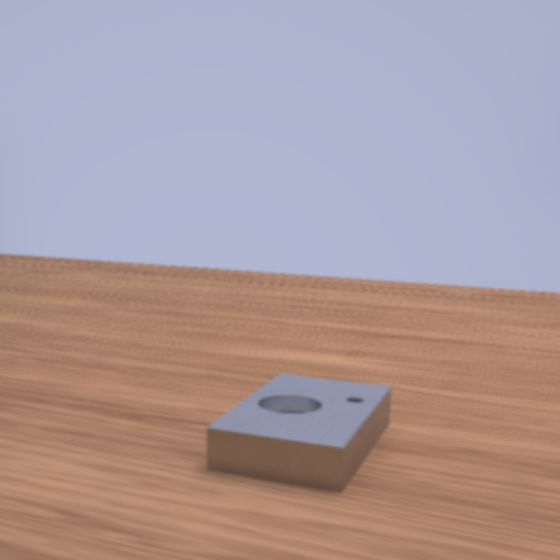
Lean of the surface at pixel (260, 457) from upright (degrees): 0
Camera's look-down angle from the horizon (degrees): 8
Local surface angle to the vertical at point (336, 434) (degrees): 90
